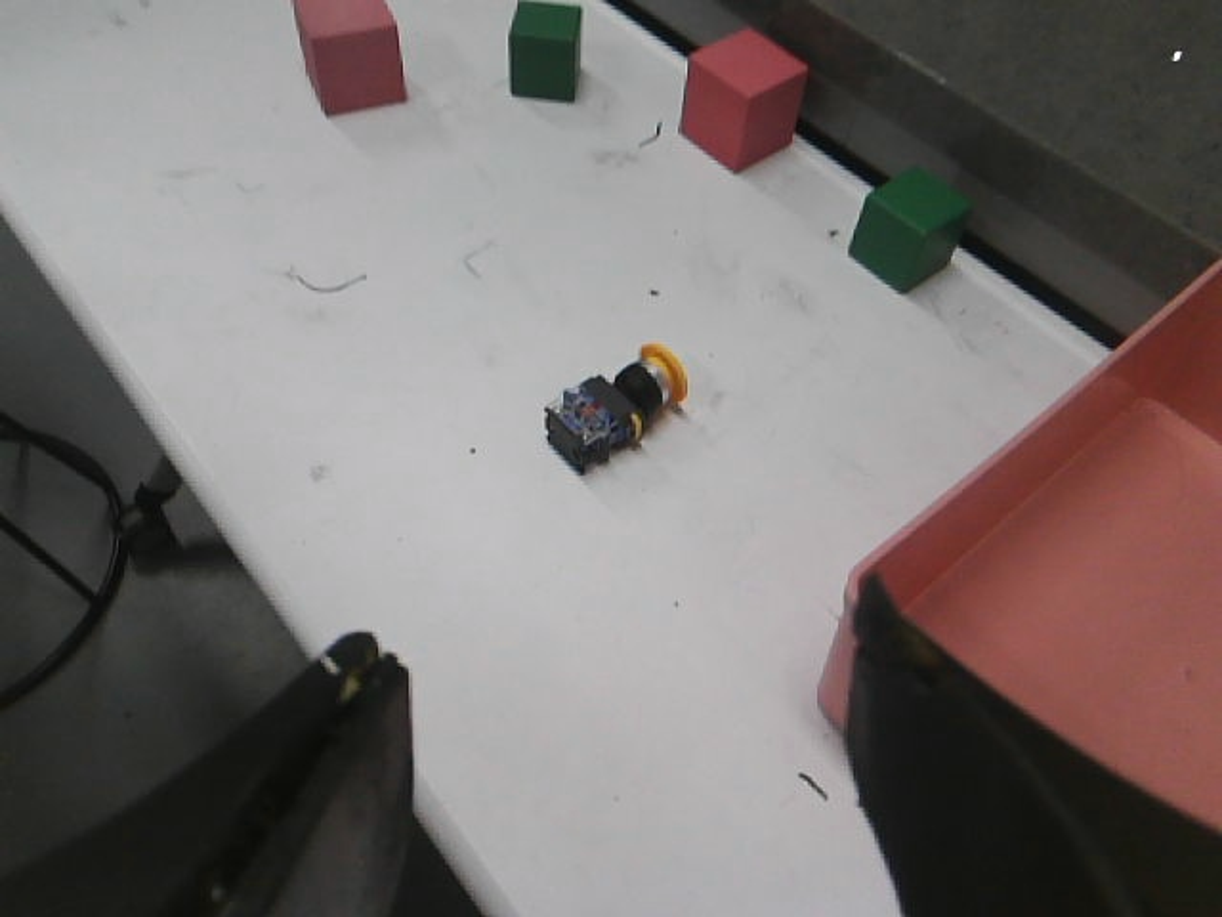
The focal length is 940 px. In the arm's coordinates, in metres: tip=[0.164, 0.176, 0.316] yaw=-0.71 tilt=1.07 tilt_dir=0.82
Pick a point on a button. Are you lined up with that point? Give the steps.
Button: pixel (611, 407)
Going straight down, the gripper lands: below the image
Offset right in the image: about 0.016 m
Offset up in the image: about 0.282 m
Image right, in the arm's axes = (cos(yaw), sin(yaw)) = (cos(-0.71), sin(-0.71)) = (0.758, -0.652)
Image up, in the arm's axes = (-sin(yaw), cos(yaw)) = (0.652, 0.758)
Move = offset right * image right + offset up * image up = 0.016 * (0.758, -0.652) + 0.282 * (0.652, 0.758) = (0.196, 0.203) m
Target = tip + move = (0.164, 0.176) + (0.196, 0.203) = (0.360, 0.379) m
Distance to move = sqrt(0.196^2 + 0.203^2) = 0.282 m
Lined up (within 0.02 m)? 0.282 >= 0.02, so no
